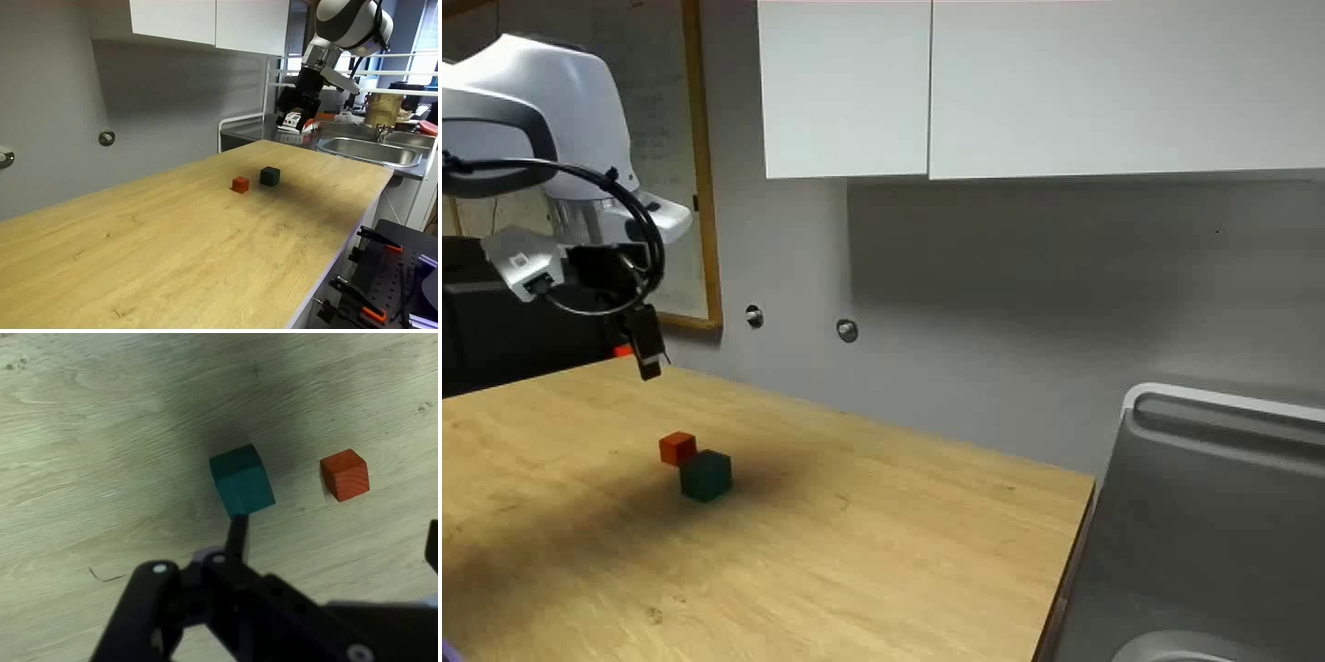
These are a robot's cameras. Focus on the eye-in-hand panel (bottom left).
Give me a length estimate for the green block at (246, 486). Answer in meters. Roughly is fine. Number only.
0.07
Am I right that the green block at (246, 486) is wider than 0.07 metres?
No
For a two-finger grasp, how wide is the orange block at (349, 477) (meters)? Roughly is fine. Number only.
0.05
